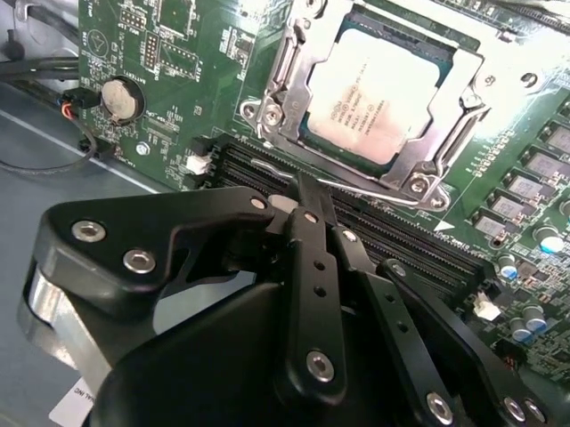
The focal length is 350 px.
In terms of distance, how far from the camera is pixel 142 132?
0.19m

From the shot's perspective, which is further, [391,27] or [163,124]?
[163,124]

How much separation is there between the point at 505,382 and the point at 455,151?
0.09m

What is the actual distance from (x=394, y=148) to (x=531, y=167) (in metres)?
0.05

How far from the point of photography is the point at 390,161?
0.15 meters

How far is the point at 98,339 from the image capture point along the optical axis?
64 mm

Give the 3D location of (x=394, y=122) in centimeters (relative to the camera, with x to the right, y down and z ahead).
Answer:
(4.4, -3.5, 13.9)

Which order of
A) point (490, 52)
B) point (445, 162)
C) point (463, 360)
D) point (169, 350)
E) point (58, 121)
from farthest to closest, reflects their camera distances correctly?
1. point (58, 121)
2. point (445, 162)
3. point (490, 52)
4. point (463, 360)
5. point (169, 350)

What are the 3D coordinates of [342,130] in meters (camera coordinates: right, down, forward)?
(0.024, -0.034, 0.147)

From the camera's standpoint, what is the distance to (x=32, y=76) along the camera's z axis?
20.7cm

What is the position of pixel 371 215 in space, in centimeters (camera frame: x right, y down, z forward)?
(4.2, 0.2, 16.8)

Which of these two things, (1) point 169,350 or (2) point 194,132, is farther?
(2) point 194,132

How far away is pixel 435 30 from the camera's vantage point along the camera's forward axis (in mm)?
124

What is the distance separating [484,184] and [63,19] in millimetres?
231

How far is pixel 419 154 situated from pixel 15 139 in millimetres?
213

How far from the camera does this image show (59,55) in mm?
204

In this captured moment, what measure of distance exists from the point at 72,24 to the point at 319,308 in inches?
8.25

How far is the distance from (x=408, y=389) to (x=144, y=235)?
0.06 meters

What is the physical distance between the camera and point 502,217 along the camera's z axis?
0.15 metres

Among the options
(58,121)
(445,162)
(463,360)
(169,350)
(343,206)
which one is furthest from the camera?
(58,121)

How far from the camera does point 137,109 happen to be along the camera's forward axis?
18.0 centimetres

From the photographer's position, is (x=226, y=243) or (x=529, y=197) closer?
(x=226, y=243)

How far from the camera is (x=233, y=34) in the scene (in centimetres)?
15.0
